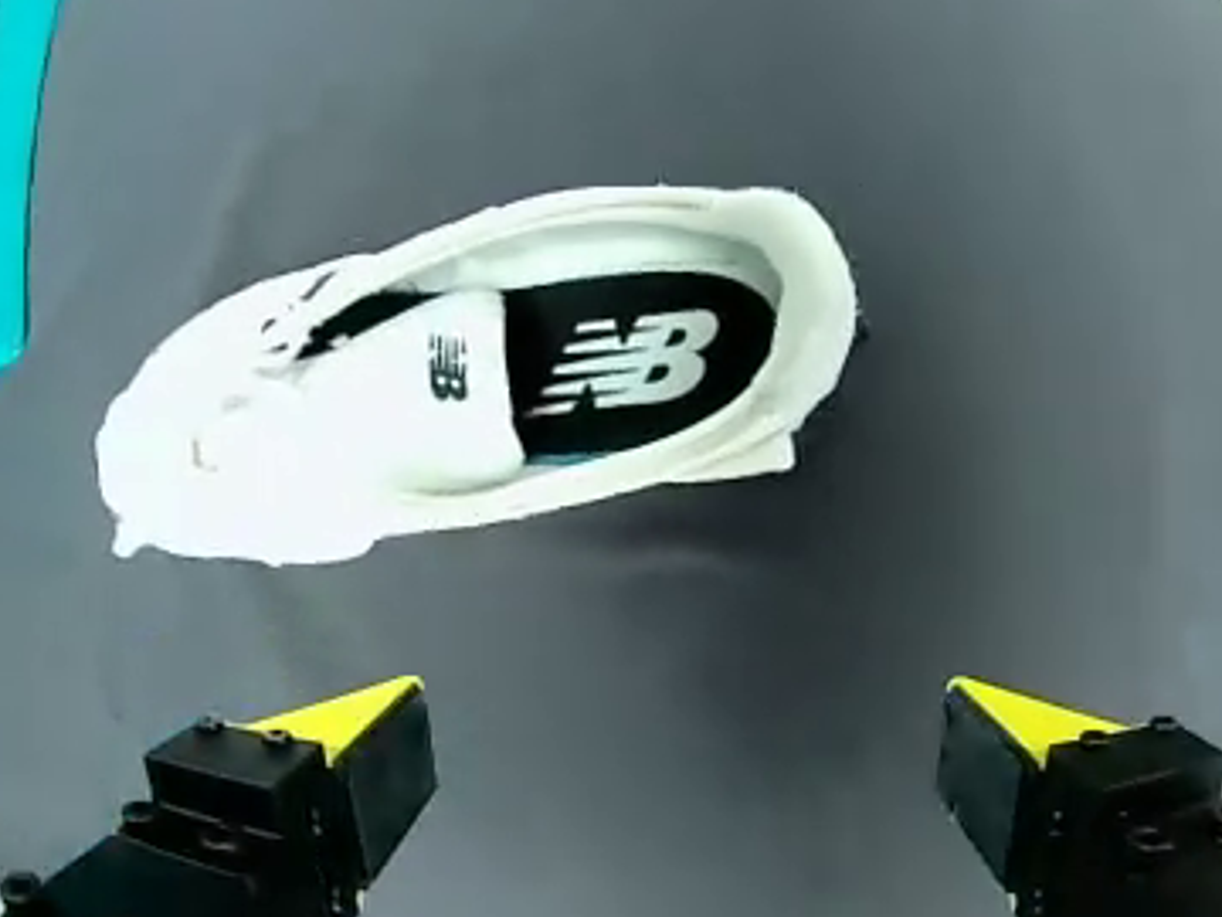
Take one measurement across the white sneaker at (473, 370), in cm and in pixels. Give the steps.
True size: about 8.3 cm
Endpoints: (445, 226), (504, 522)
Apparent size = sqrt((504 - 445)^2 + (522 - 226)^2) = 302 px
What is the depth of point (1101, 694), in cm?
25.9
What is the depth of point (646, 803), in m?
0.261
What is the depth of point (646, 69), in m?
0.262
